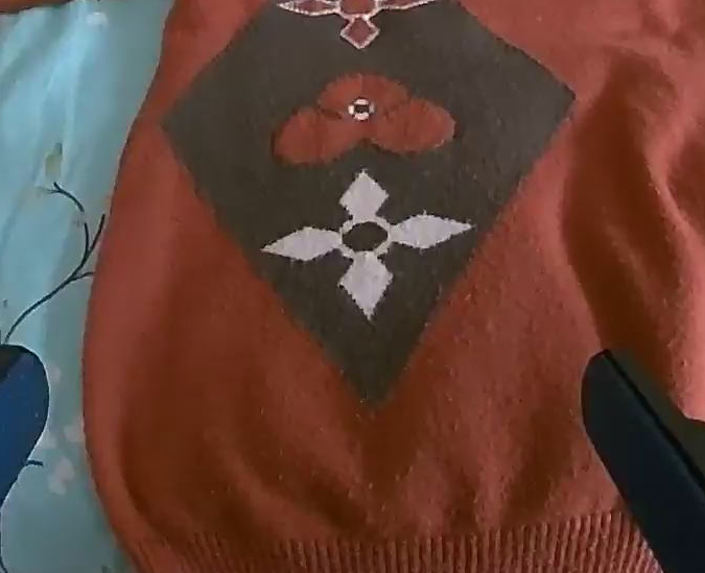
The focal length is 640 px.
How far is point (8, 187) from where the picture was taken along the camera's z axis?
0.27m

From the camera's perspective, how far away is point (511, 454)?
0.654 ft

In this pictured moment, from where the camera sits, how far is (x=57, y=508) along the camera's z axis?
21.6 centimetres

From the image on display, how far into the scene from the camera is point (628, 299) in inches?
8.25

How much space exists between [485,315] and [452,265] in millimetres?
22

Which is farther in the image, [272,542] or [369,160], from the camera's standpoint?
[369,160]

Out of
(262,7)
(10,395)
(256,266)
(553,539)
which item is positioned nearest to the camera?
(10,395)

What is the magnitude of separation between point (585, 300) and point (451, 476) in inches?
2.90

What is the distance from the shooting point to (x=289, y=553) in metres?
0.20

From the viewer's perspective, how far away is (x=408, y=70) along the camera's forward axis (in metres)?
0.27

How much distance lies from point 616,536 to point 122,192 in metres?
0.23

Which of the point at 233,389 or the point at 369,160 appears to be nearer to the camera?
the point at 233,389

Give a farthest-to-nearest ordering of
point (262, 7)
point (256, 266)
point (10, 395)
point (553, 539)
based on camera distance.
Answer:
point (262, 7), point (256, 266), point (553, 539), point (10, 395)

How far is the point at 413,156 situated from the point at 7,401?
0.19m

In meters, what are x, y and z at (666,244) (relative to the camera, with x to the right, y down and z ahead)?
(0.113, -0.011, 0.214)

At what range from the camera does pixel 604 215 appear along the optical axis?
0.738 feet

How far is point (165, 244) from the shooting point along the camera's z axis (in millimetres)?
244

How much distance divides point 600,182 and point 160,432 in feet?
0.60

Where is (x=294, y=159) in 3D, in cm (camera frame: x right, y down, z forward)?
(-2.3, -5.0, 25.4)

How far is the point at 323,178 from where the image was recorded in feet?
0.81

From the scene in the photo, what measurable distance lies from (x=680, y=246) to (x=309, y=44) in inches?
7.19

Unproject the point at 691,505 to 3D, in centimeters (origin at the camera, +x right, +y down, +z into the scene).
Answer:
(4.6, 3.2, 7.7)

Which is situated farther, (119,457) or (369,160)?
(369,160)
